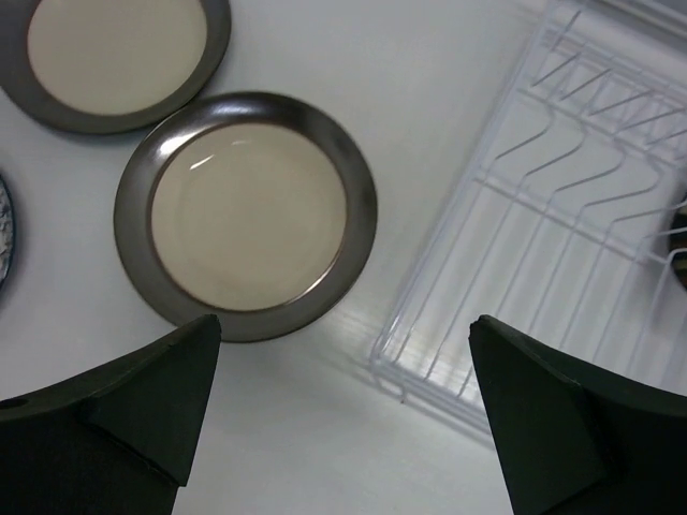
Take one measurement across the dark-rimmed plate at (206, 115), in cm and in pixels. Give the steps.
Real size ≈ 22.4 cm
Edge pixels: (124, 174), (368, 256)
Size in the image = √((368 - 124)² + (256 - 174)²) = 257 px
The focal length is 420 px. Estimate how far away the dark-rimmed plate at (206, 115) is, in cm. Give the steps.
Distance from the camera = focal length × real size / size in the image = 420 × 22.4 / 257 = 36.6 cm
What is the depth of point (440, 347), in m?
0.372
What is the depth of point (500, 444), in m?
0.121
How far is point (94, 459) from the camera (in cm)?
7.6
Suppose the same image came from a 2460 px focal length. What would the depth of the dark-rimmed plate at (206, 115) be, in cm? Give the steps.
Distance from the camera = focal length × real size / size in the image = 2460 × 22.4 / 257 = 214.4 cm
